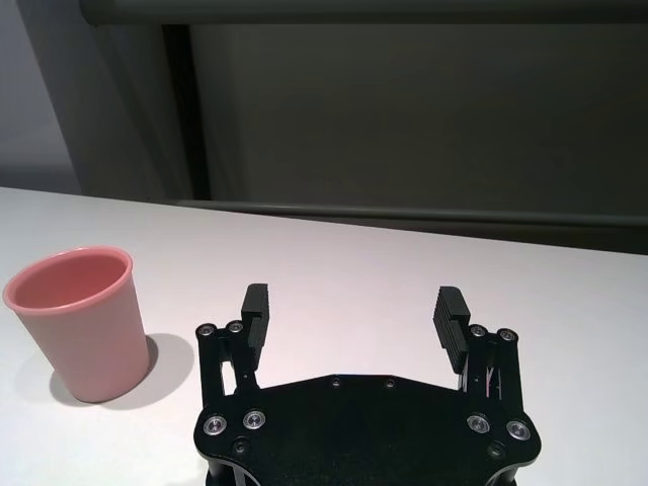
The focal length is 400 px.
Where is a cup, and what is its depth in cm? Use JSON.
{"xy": [84, 320], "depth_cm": 21.8}
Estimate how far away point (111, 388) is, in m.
0.252
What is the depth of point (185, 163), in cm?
97.1
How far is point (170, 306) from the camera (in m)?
0.340
